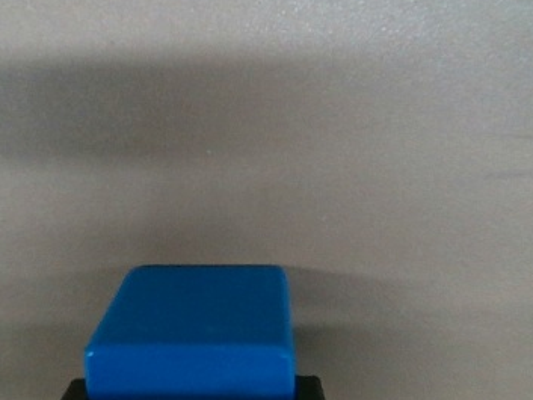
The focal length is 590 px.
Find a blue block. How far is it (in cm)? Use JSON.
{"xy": [191, 366], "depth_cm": 13.8}
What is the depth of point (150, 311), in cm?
15.5
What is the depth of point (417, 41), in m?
0.163
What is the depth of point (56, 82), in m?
0.171
